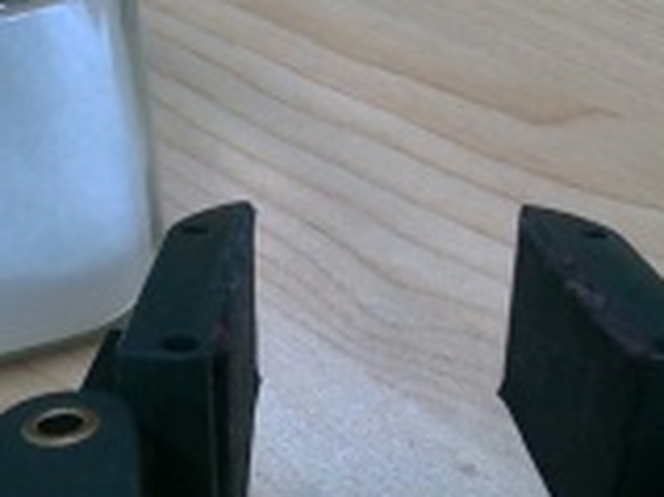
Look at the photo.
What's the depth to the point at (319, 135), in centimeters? It's about 18.3 centimeters away.
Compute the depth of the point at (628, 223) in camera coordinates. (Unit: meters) The point at (628, 223) sits about 0.172 meters away.
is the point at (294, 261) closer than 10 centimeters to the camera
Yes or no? No.
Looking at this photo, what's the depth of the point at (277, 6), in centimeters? Estimated at 21.2 centimeters.
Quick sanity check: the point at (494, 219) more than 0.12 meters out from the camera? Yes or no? Yes.
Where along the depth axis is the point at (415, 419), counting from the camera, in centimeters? The depth is 14.2 centimeters.
